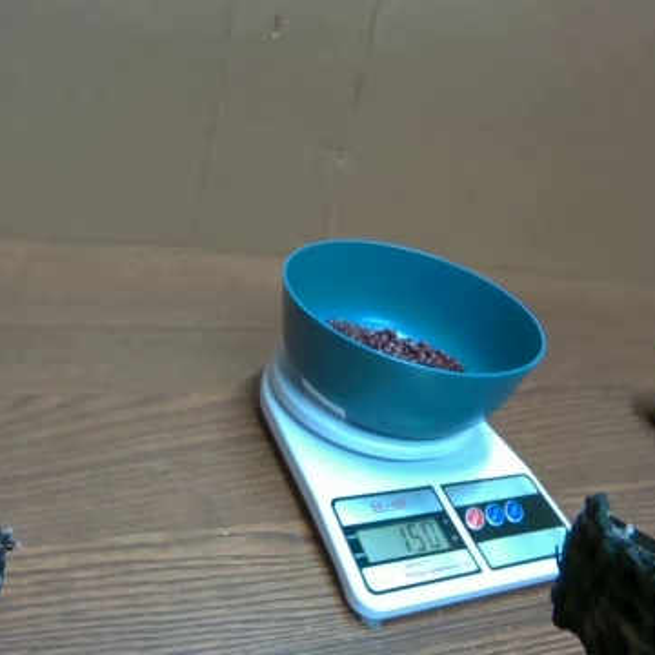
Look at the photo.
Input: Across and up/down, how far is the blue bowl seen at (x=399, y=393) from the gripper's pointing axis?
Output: right 5.7cm, down 9.7cm
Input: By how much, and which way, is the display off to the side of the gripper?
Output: right 6.7cm
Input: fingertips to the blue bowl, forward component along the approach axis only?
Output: 19.7cm
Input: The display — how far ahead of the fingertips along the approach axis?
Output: 16.6cm
